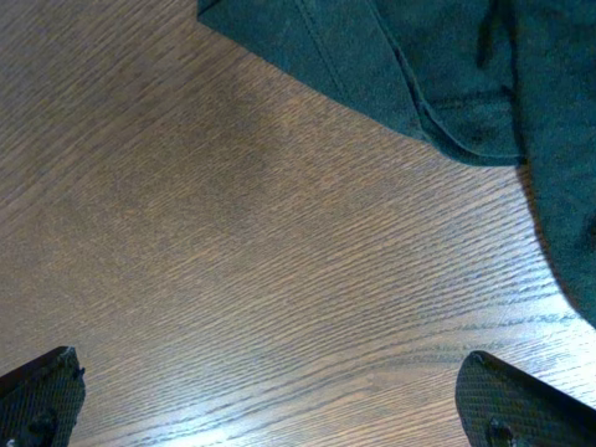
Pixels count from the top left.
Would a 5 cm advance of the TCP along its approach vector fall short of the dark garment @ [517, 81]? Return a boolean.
true
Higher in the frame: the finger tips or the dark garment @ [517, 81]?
the dark garment @ [517, 81]
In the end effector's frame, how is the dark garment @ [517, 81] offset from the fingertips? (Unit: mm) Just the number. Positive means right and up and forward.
92, 57, 87
